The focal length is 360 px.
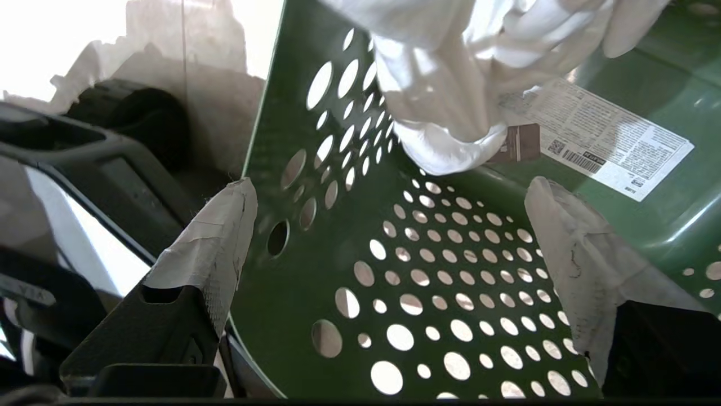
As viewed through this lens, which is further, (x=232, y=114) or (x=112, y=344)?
(x=232, y=114)

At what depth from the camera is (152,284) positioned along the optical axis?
0.08 m

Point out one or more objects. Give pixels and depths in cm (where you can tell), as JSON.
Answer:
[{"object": "green laundry basket", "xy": [450, 316], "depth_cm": 25.9}, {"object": "white garment", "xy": [450, 85]}]

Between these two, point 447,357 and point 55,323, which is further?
point 55,323

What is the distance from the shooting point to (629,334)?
7.5 centimetres

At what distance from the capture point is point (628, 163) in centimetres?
34.9

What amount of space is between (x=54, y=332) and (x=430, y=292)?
0.38 metres

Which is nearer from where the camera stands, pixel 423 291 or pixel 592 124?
pixel 423 291

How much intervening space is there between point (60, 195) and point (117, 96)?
0.560ft

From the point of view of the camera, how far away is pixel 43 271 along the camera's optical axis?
32.3cm

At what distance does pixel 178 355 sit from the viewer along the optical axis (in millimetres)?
72

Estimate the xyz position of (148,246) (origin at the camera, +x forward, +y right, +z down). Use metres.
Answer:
(0.288, -0.167, 0.035)

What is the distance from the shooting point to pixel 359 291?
24.3 cm

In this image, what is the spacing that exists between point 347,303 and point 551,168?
265mm

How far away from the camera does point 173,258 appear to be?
0.09 meters

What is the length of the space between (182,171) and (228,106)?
0.12 m

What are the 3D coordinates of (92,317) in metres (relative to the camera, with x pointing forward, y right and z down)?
(0.333, -0.245, 0.106)

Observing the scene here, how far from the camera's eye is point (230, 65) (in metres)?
0.43
